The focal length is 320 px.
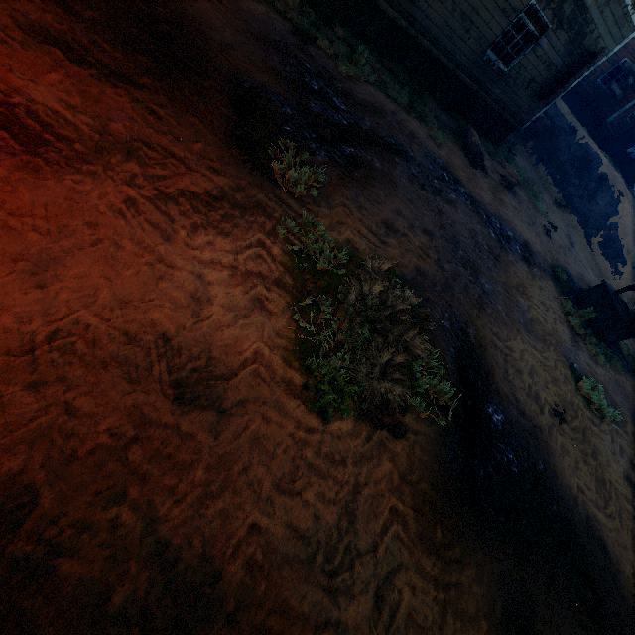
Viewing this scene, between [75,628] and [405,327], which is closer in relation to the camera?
[75,628]

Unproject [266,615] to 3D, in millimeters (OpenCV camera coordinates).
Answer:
(-354, 2065, 2199)

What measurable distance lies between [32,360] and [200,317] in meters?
1.17

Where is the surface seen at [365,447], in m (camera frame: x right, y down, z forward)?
(0.48, 1.31, 3.20)

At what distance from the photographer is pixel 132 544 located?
198 cm

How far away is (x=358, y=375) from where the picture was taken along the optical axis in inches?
136

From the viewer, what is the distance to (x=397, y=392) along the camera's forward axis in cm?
342

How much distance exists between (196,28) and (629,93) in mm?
27577

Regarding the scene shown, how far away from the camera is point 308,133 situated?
5.43m

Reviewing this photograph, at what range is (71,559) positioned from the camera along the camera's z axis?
1810 mm

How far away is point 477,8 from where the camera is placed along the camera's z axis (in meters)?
9.43

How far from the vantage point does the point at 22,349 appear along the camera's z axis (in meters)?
2.10

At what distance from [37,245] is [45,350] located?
2.81 ft

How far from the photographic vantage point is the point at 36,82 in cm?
300

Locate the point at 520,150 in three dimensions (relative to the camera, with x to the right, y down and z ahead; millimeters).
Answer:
(11114, -9157, 17391)

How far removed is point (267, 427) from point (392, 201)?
16.2ft

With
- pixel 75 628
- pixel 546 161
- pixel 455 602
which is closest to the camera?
pixel 75 628

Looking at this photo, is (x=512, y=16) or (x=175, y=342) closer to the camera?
(x=175, y=342)

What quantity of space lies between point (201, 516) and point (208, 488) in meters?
0.17

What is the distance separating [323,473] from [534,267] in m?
9.51

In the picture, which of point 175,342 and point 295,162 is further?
point 295,162

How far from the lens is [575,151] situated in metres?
17.5

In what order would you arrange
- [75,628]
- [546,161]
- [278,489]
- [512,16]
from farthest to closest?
[546,161] → [512,16] → [278,489] → [75,628]
